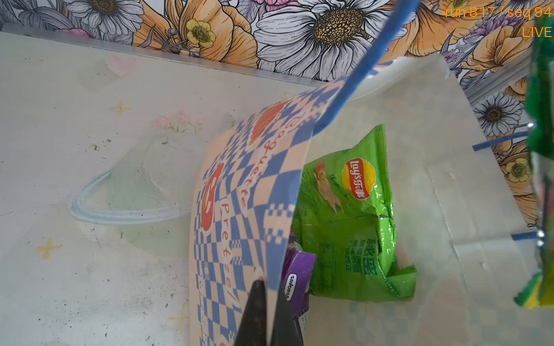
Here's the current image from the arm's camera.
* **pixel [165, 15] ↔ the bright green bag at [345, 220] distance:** 18 inches
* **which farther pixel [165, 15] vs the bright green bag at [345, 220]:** pixel [165, 15]
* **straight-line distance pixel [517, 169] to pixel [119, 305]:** 38 inches
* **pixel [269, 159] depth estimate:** 4 inches
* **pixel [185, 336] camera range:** 12 inches
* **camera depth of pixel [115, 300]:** 11 inches
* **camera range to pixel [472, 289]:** 8 inches
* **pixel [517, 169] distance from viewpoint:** 27 inches
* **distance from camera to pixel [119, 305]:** 11 inches
